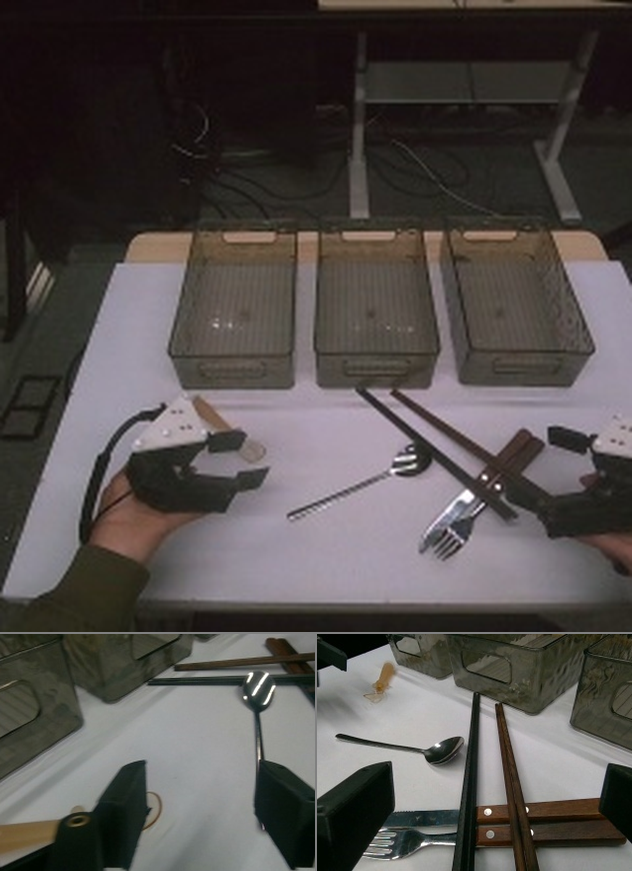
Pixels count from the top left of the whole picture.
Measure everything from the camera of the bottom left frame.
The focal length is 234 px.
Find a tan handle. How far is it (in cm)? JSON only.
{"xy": [1, 834], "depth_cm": 13.4}
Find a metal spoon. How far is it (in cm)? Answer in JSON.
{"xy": [258, 689], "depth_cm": 24.8}
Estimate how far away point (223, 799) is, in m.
0.177
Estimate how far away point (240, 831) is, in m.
0.163
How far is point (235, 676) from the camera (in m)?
0.272
